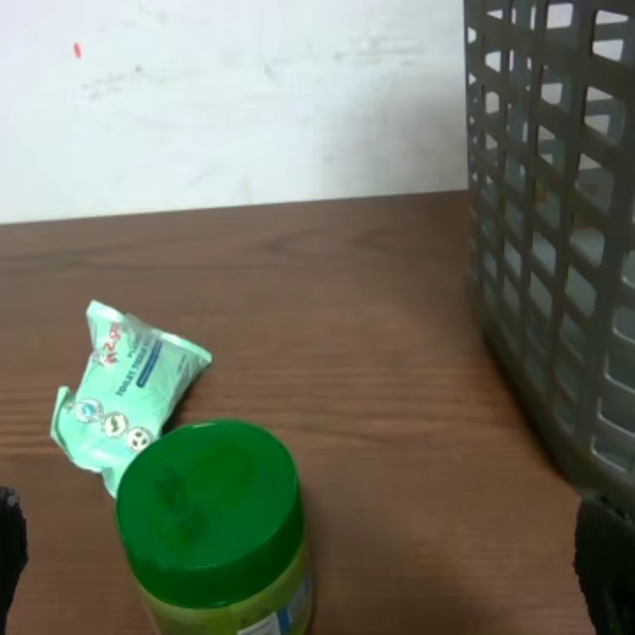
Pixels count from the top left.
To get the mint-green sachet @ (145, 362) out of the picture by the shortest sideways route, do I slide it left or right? left
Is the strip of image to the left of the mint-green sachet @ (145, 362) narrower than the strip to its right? yes
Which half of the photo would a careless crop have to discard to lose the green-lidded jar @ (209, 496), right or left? left
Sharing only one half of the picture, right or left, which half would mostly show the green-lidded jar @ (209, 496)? left
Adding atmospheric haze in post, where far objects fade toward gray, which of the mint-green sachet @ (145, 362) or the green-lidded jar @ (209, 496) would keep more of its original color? the green-lidded jar
